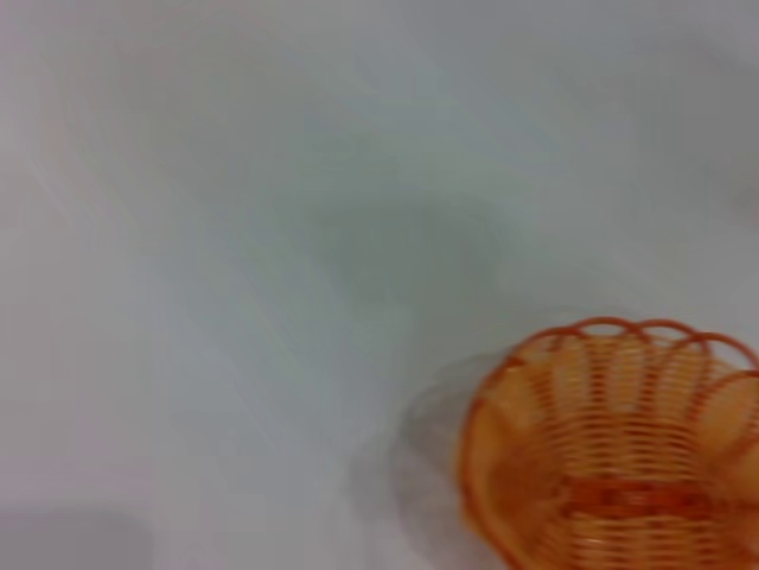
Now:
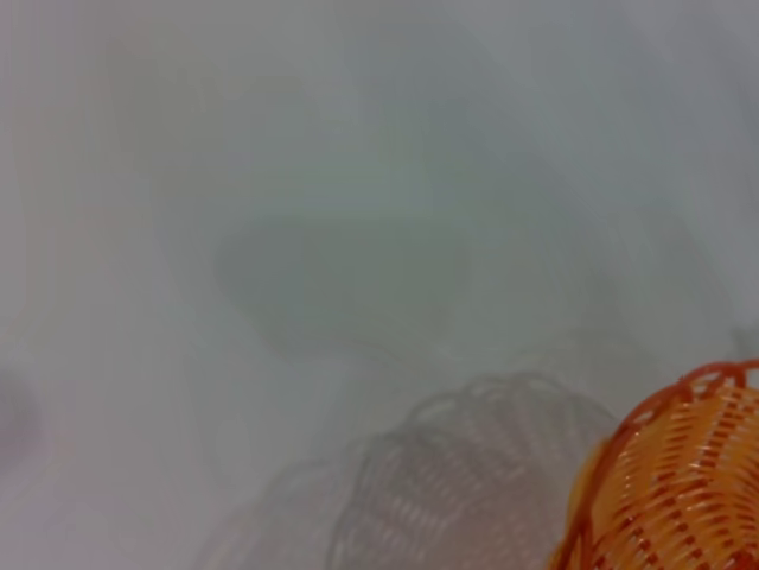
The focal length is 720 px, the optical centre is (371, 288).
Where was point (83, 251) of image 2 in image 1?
[281, 179]
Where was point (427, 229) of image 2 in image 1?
[480, 100]
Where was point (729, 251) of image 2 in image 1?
[714, 40]
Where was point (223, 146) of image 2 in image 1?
[332, 92]
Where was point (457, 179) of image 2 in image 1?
[490, 59]
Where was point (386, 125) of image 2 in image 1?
[429, 40]
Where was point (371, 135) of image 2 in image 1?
[422, 51]
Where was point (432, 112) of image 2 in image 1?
[457, 19]
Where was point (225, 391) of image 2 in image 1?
[389, 234]
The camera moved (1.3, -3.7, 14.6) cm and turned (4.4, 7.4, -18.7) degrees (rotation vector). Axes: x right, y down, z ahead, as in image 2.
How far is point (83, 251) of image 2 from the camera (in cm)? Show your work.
In image 1: (281, 179)
Lens distortion: small
With the camera's turn undone = (281, 179) rotated by (-4.4, -7.4, 18.7) degrees = (219, 194)
Shift in x = 219 - 83 = 136 px
Pixels from centre = 219 - 371 = -152 px
Depth = (focal length * move right - pixels from centre * move ahead) / shift = (720 * 1.3 - (-152) * 14.6) / 136 = (936 - (-2219.2)) / 136 = 3155.2 / 136 = 23.2 cm
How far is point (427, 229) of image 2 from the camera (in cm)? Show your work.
In image 1: (480, 100)
Lens distortion: small
With the camera's turn undone = (480, 100) rotated by (-4.4, -7.4, 18.7) degrees = (431, 188)
Shift in y = 188 - 229 = -41 px
Pixels from centre = 188 - 288 = -100 px
Depth = (focal length * move down - pixels from centre * move ahead) / shift = (720 * (-3.7) - (-100) * 14.6) / (-41) = (-2664 - (-1460)) / (-41) = -1204 / (-41) = 29.4 cm
